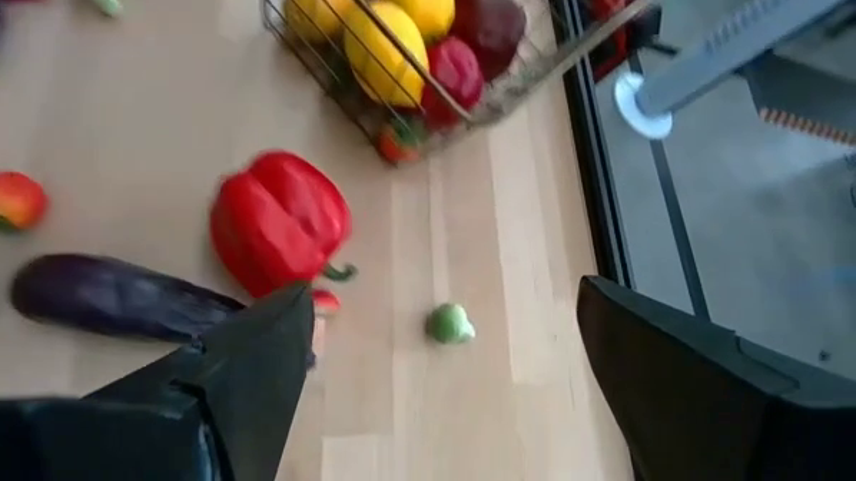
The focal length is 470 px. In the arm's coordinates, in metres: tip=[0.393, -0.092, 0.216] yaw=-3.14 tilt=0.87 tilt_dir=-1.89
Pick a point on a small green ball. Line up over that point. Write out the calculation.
Small green ball: pixel (447, 322)
Where the gripper would land: (290, 392)
Offset right in the picture: about 0.098 m
Offset up in the picture: about 0.047 m
Picture right, in the arm's axes = (cos(yaw), sin(yaw)) = (cos(-3.14), sin(-3.14)) = (-1.000, -0.002)
Picture up, in the arm's axes = (-sin(yaw), cos(yaw)) = (0.002, -1.000)
Move = offset right * picture right + offset up * picture up = 0.098 * (-1.000, -0.002) + 0.047 * (0.002, -1.000) = (-0.098, -0.047) m
New position = tip + move = (0.393, -0.092) + (-0.098, -0.047) = (0.295, -0.139) m
Distance to move = sqrt((-0.098)^2 + (-0.047)^2) = 0.109 m
Lined up already (within 0.02 m)? 0.109 >= 0.02, so no
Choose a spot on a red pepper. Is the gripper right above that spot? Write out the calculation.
Red pepper: pixel (279, 224)
Where the gripper would land: (290, 392)
Offset right in the picture: about -0.026 m
Offset up in the picture: about 0.079 m
Picture right, in the arm's axes = (cos(yaw), sin(yaw)) = (cos(-3.14), sin(-3.14)) = (-1.000, -0.002)
Picture up, in the arm's axes = (-sin(yaw), cos(yaw)) = (0.002, -1.000)
Move = offset right * picture right + offset up * picture up = -0.026 * (-1.000, -0.002) + 0.079 * (0.002, -1.000) = (0.026, -0.079) m
New position = tip + move = (0.393, -0.092) + (0.026, -0.079) = (0.419, -0.171) m
Distance to move = sqrt(0.026^2 + (-0.079)^2) = 0.083 m
Lined up (within 0.02 m)? 0.083 >= 0.02, so no
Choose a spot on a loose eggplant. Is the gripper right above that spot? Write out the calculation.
Loose eggplant: pixel (120, 298)
Where the gripper would land: (290, 392)
Offset right in the picture: about -0.098 m
Offset up in the picture: about 0.038 m
Picture right, in the arm's axes = (cos(yaw), sin(yaw)) = (cos(-3.14), sin(-3.14)) = (-1.000, -0.002)
Picture up, in the arm's axes = (-sin(yaw), cos(yaw)) = (0.002, -1.000)
Move = offset right * picture right + offset up * picture up = -0.098 * (-1.000, -0.002) + 0.038 * (0.002, -1.000) = (0.098, -0.038) m
New position = tip + move = (0.393, -0.092) + (0.098, -0.038) = (0.491, -0.130) m
Distance to move = sqrt(0.098^2 + (-0.038)^2) = 0.105 m
Lined up (within 0.02 m)? 0.105 >= 0.02, so no
